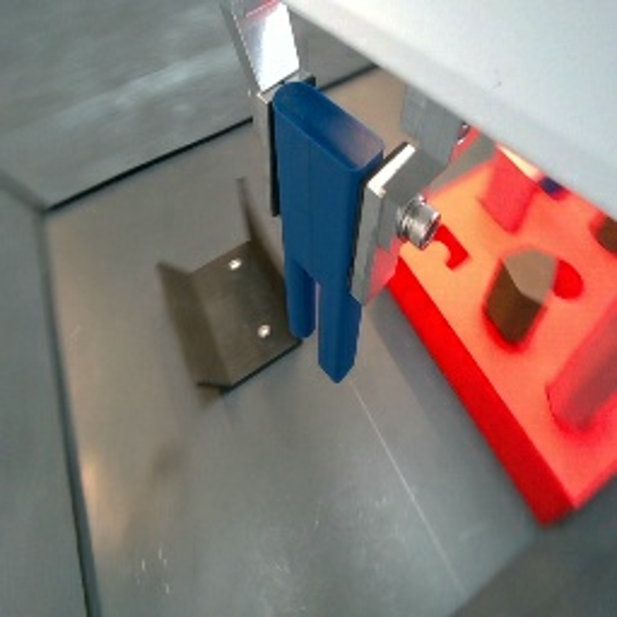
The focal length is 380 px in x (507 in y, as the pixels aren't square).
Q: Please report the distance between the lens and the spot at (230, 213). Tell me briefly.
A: The spot at (230, 213) is at a depth of 0.465 metres.
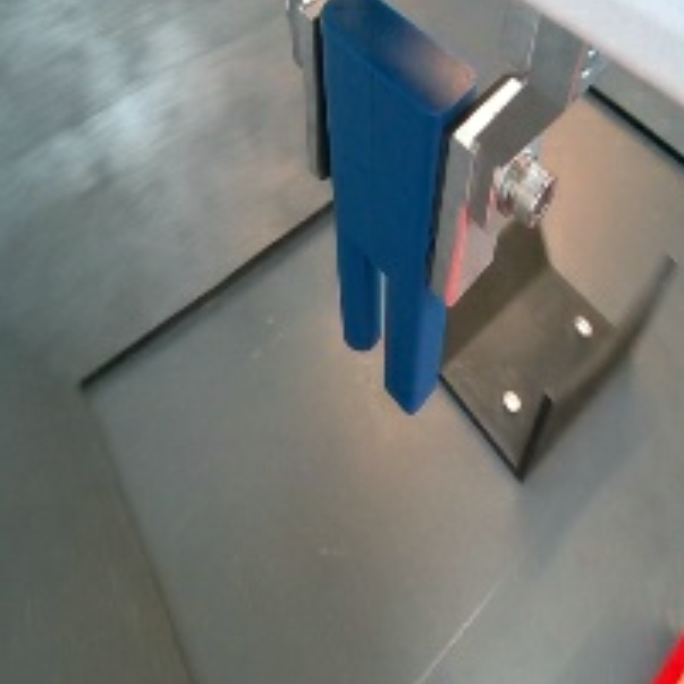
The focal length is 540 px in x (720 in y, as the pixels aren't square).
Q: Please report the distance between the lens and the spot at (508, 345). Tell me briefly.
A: The spot at (508, 345) is at a depth of 0.376 metres.
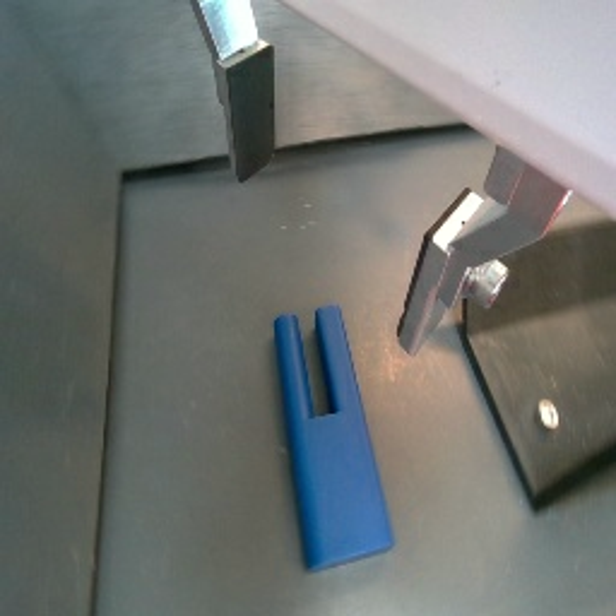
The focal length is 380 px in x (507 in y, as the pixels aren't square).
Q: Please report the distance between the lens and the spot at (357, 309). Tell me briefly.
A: The spot at (357, 309) is at a depth of 0.238 metres.
